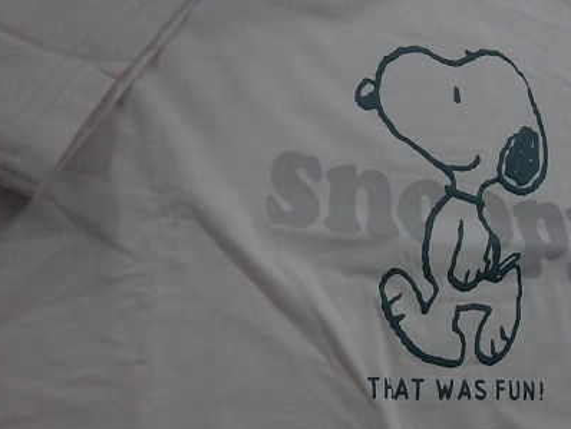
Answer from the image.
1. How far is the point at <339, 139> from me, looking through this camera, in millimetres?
315 mm
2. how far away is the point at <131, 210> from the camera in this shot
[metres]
0.276 m
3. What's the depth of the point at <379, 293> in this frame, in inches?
12.3 in
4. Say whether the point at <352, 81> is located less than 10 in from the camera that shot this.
no
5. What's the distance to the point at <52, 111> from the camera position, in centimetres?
26.5 cm
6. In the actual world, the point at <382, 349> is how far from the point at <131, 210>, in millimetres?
129 mm
